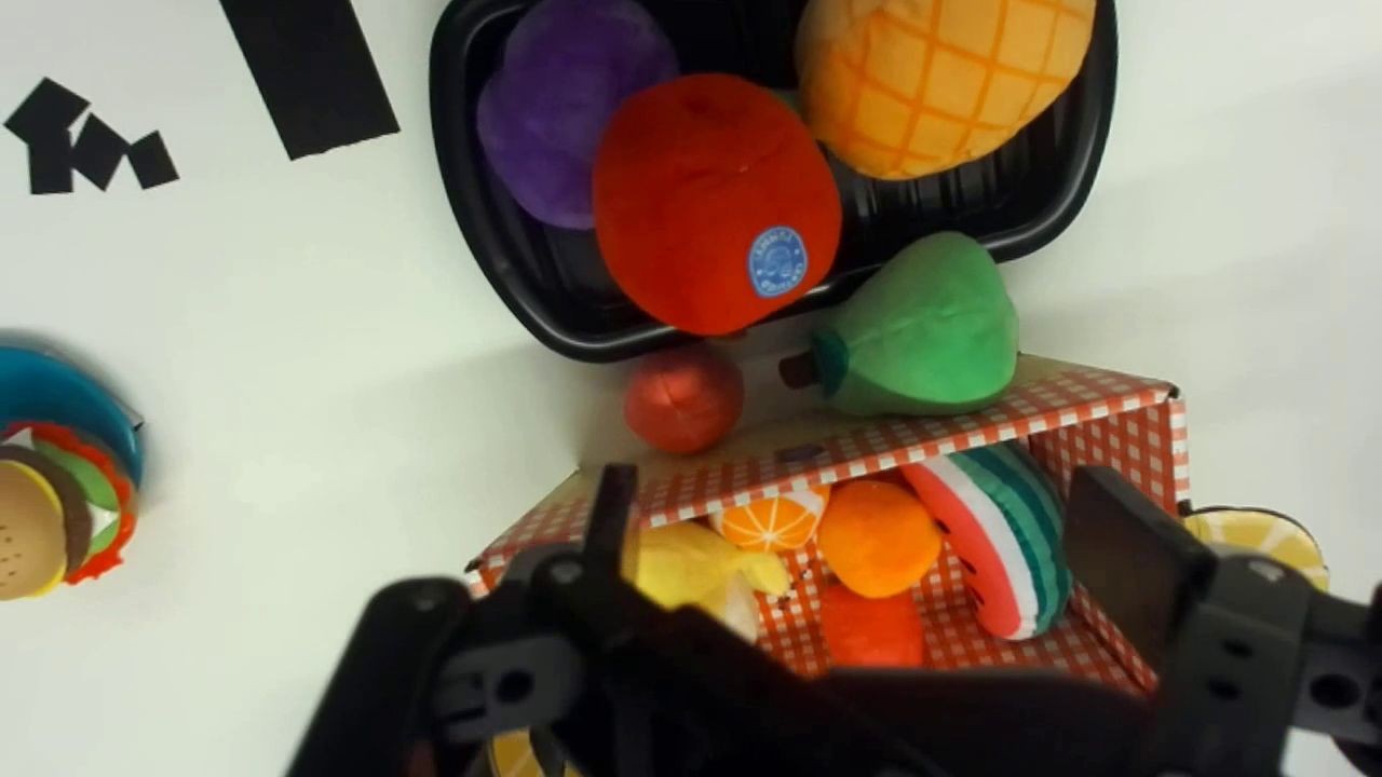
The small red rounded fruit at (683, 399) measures 0.05 m across.
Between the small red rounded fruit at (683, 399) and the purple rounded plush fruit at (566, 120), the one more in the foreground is the purple rounded plush fruit.
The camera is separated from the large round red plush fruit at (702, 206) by 0.22 m.
